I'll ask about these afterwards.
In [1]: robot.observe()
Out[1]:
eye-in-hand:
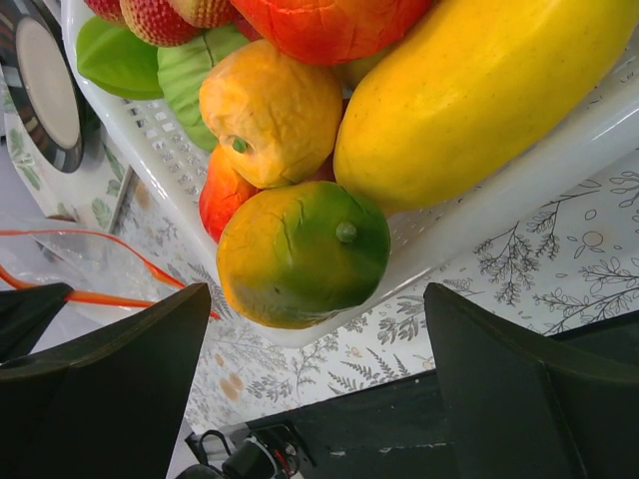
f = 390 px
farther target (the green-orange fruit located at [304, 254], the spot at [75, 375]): The green-orange fruit located at [304, 254].
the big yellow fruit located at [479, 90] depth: 10.5 cm.
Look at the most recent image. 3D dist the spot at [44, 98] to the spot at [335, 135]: 56.6 cm.
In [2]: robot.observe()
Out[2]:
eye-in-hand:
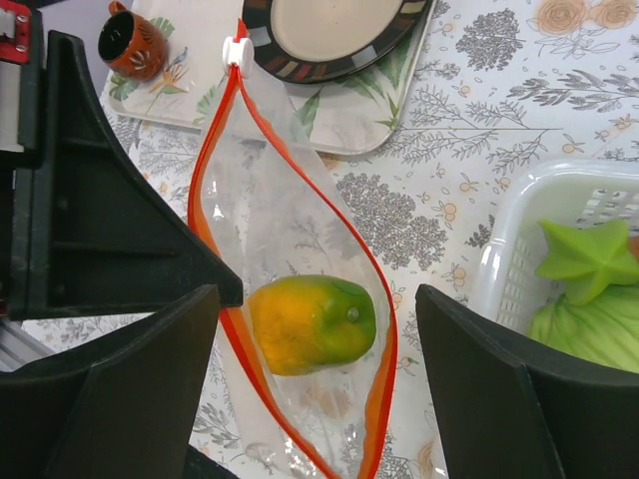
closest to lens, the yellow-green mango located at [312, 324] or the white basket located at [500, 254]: The yellow-green mango.
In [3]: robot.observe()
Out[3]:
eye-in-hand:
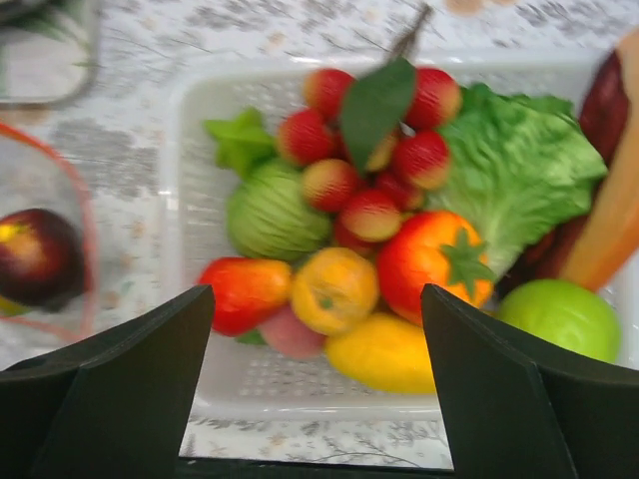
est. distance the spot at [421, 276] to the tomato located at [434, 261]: 1.2 cm.
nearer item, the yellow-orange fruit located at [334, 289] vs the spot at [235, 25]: The yellow-orange fruit located at [334, 289].
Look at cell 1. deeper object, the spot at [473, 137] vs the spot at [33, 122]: The spot at [33, 122].
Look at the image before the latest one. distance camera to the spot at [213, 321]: 14.0 cm.
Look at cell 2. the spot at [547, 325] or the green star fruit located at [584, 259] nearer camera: The green star fruit located at [584, 259].
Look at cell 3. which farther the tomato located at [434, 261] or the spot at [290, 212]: The spot at [290, 212].
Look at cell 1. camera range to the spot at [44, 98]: 54.0 cm.
